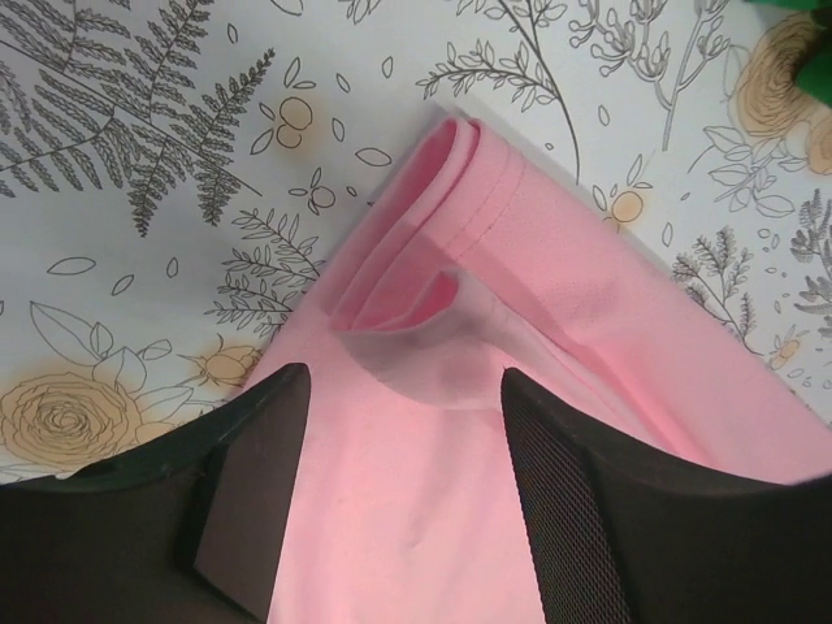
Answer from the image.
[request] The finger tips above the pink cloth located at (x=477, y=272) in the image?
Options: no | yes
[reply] no
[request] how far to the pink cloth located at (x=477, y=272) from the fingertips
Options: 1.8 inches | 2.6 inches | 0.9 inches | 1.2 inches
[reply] 1.8 inches
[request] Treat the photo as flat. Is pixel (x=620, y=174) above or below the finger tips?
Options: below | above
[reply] above
